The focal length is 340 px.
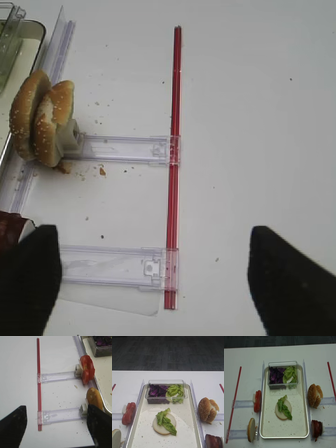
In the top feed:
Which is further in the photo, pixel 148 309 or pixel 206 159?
pixel 206 159

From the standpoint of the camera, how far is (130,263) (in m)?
0.331

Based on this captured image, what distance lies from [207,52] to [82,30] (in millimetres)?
192

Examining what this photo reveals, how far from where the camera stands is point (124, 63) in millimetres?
475

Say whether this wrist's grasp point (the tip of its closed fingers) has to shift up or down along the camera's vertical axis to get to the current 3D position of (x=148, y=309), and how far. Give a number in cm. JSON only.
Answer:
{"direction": "down", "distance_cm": 9.7}

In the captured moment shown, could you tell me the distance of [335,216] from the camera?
0.364m

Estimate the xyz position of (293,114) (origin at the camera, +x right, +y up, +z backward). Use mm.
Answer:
(157, 66, -434)

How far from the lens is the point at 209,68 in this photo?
1.557ft

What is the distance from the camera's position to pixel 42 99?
13.18 inches

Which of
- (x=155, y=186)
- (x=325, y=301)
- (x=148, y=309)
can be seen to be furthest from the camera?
(x=155, y=186)

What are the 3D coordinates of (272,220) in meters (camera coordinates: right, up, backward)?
(0.107, -0.053, -0.359)

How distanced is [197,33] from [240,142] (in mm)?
205

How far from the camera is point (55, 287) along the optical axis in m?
0.114

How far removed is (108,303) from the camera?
31.2 centimetres

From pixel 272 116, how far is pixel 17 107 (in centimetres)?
29.6

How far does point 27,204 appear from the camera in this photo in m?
0.359

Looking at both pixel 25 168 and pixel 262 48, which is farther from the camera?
pixel 262 48

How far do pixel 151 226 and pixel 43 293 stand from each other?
249 millimetres

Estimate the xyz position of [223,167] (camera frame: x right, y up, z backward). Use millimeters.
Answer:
(63, 0, -391)

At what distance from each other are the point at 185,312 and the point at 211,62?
0.327 meters

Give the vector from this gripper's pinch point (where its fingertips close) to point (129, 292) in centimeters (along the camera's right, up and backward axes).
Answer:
(-3.0, -8.4, -19.7)

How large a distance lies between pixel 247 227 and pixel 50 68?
33.4cm

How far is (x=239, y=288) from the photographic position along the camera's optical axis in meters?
0.323

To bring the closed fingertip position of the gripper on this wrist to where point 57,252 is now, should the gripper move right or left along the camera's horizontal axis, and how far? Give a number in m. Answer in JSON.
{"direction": "left", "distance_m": 0.033}

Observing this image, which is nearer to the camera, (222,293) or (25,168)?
(222,293)

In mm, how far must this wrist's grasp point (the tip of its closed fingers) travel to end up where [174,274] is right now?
219

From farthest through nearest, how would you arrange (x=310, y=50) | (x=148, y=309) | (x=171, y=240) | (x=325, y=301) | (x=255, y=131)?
1. (x=310, y=50)
2. (x=255, y=131)
3. (x=171, y=240)
4. (x=148, y=309)
5. (x=325, y=301)
